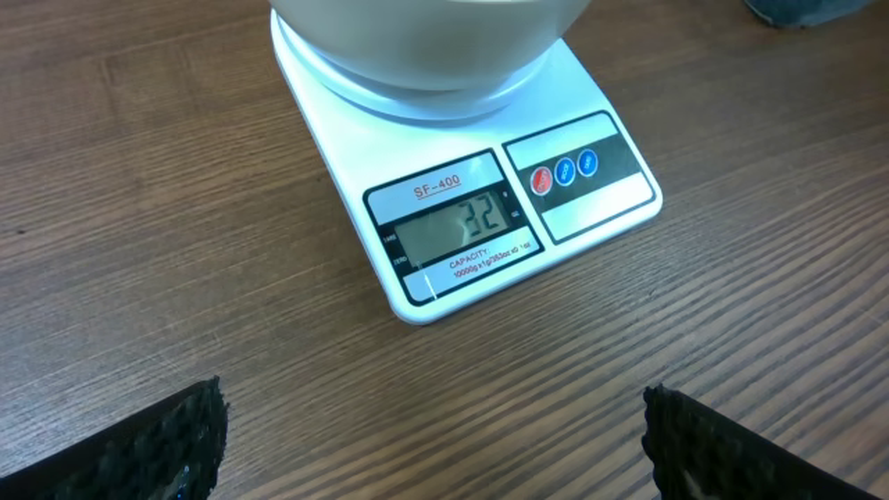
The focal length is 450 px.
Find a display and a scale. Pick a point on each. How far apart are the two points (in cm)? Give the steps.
Display: at (454, 227), depth ~ 20.2 cm
Scale: at (492, 178), depth ~ 21.3 cm
Gap across the image ~ 3.0 cm
Depth gap = 21.3 - 20.2 = 1.1 cm
Straight-line distance = sqrt(gap across the image**2 + depth gap**2) = sqrt(3.0**2 + 1.1**2) = 3.2 cm
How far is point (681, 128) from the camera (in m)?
0.279
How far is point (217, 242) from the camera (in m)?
0.202
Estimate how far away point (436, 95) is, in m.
0.200
